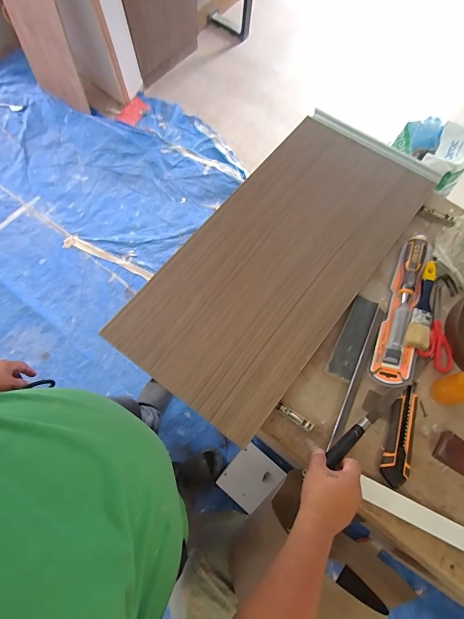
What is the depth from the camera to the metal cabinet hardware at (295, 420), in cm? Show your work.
Edges: (277, 406), (313, 430)
Real size parallel to the image plane ≈ 7.6 cm
Size in pixels = √((313 - 277)² + (430 - 406)²) = 43 px
Focal length ≈ 330 px
Depth = focal length × real size / size in pixels = 330 × 7.6 / 43 = 58.3 cm
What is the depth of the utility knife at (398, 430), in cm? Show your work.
Edges: (408, 385), (395, 490)
Real size parallel to the image plane ≈ 18.7 cm
Size in pixels = √((408 - 395)² + (490 - 385)²) = 106 px
Depth = focal length × real size / size in pixels = 330 × 18.7 / 106 = 58.2 cm
